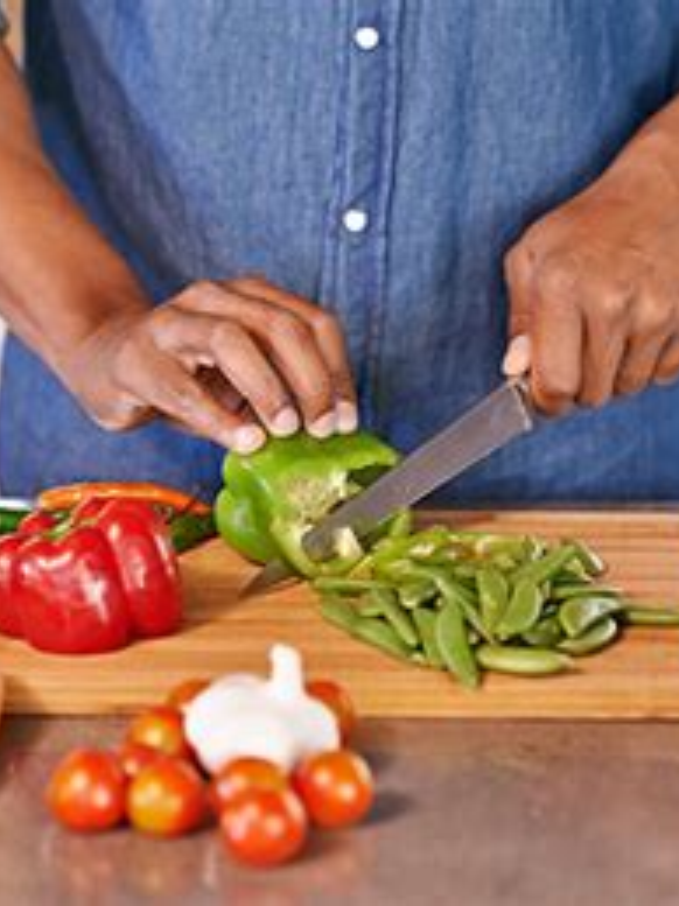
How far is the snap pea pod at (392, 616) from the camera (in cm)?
167.5
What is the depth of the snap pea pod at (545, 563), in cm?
172.6
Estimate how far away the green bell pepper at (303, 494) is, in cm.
179.8
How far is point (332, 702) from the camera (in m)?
1.550
